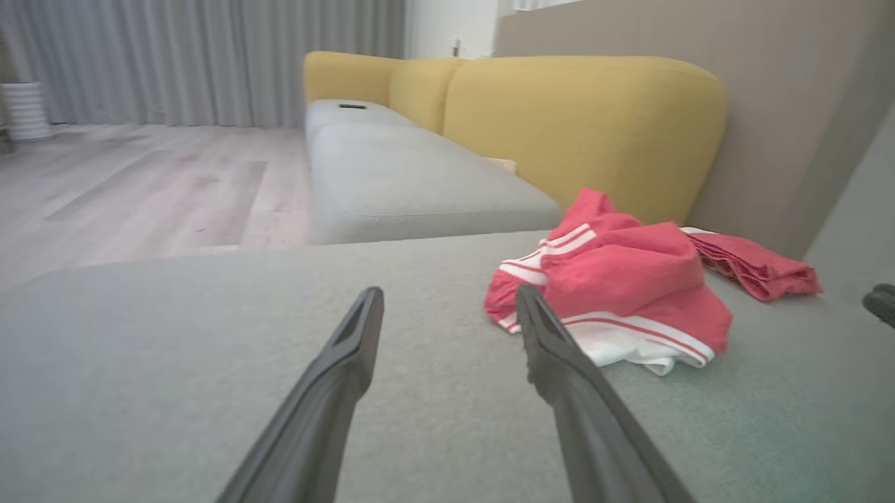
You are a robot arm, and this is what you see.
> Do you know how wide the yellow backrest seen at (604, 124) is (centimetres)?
37.0 centimetres.
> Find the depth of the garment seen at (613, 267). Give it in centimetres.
27.3 centimetres.
